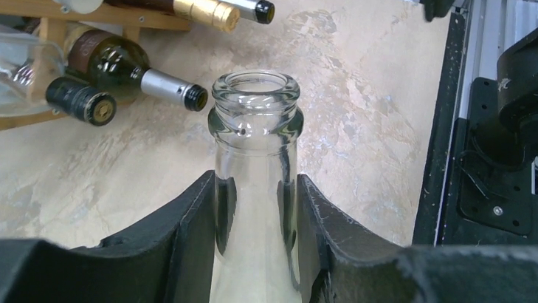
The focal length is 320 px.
(1) Is the black cap at (74,97) slimmer than 0.06 m? True or false?
Solution: True.
(2) What camera-frame translation would place the black cap at (74,97) exactly where the wine bottle at (13,84) is (left/right, up/down, forward/back)?
Solution: Left: 0.057 m, up: 0.012 m, forward: 0.011 m.
